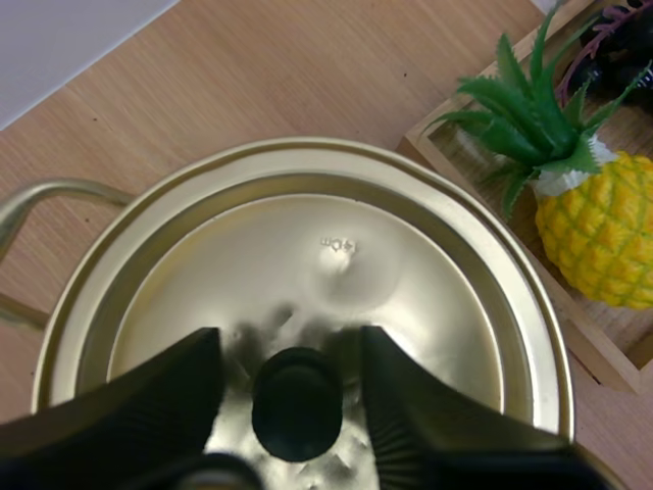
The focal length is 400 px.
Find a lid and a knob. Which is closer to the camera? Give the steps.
Lid: at (337, 256), depth ≈ 13.6 cm
Knob: at (297, 403), depth ≈ 9.6 cm
Comparison: 9.6 < 13.6
Answer: knob
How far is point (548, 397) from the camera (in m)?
0.127
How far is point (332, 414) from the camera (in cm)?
9.7
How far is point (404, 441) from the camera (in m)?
0.067
